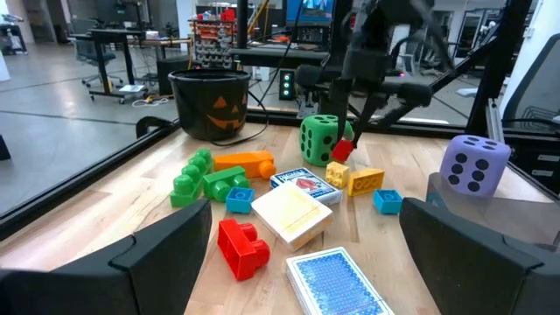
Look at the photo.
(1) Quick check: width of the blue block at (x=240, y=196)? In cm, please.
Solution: The blue block at (x=240, y=196): about 3.3 centimetres.
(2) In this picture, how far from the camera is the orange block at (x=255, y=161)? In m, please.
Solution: I'd estimate 0.479 metres.
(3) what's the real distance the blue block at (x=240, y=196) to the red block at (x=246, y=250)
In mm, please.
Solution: 124 millimetres
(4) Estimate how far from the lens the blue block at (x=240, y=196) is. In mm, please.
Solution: 400 millimetres or so.
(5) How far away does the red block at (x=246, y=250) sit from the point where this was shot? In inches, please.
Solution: Somewhere near 11.2 inches.
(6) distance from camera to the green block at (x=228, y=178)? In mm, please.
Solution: Estimated at 426 millimetres.
